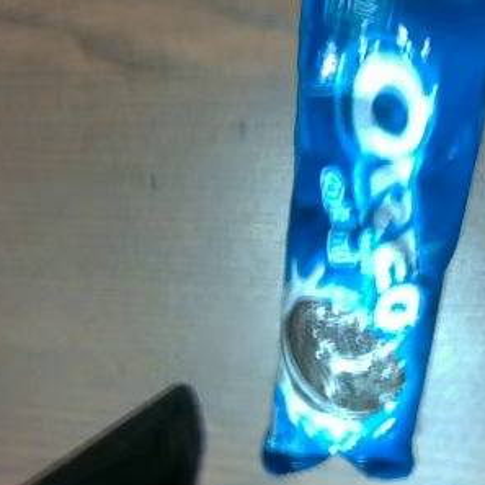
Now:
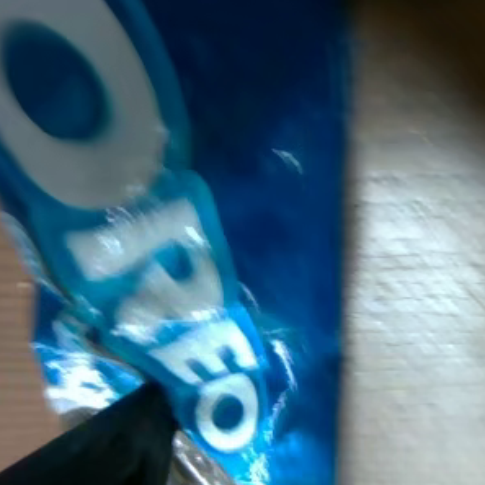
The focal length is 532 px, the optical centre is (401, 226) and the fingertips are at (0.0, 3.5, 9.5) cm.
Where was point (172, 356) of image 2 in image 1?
[380, 253]
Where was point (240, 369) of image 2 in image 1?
[411, 280]
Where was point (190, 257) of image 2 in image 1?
[402, 191]
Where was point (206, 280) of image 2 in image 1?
[407, 204]
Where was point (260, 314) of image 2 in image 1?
[429, 233]
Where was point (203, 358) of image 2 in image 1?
[396, 265]
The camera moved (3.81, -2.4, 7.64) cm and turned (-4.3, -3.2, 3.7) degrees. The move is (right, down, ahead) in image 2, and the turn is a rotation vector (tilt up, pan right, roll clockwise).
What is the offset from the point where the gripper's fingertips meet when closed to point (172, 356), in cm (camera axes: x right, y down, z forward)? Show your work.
Match in image 1: (380, 253)
Lens distortion: small
Corrected for the turn = (380, 253) rotated by (4.3, 3.2, -3.7) degrees = (410, 213)
Shift in x = 410 - 172 = 238 px
Pixels from centre = 410 - 401 = 9 px
Depth = (focal length × move right - pixels from centre × move ahead) / shift = (532 × 3.81 - 9 × 7.64) / 238 = (2026.92 - 68.76) / 238 = 1958.16 / 238 = 8.2 cm
Right of the camera = (x - centre x) × depth / focal length = (172 - 401) × 8.2 / 532 = -3.5 cm
Down from the camera = (y - centre y) × depth / focal length = (356 - 226) × 8.2 / 532 = 2.0 cm
Offset = (right, down, depth) - fingertips = (-3.5, 2.0, 8.2) - (0.0, 3.5, 9.5) = (-3.5, -1.5, -1.3) cm
Between the fingers? no
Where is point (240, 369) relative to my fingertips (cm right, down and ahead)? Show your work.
Match in image 1: (411, 280)
Lens distortion: small
Corrected for the turn = (411, 280) rotated by (4.3, 3.2, -3.7) degrees = (443, 238)
Shift in x = 443 - 240 = 203 px
Pixels from centre = 443 - 401 = 42 px
Depth = (focal length × move right - pixels from centre × move ahead) / shift = (532 × 3.81 - 42 × 7.64) / 203 = (2026.92 - 320.88) / 203 = 1706.04 / 203 = 8.4 cm
Right of the camera = (x - centre x) × depth / focal length = (240 - 401) × 8.4 / 532 = -2.5 cm
Down from the camera = (y - centre y) × depth / focal length = (369 - 226) × 8.4 / 532 = 2.3 cm
Offset = (right, down, depth) - fingertips = (-2.5, 2.3, 8.4) - (0.0, 3.5, 9.5) = (-2.5, -1.2, -1.1) cm
Between the fingers? maybe
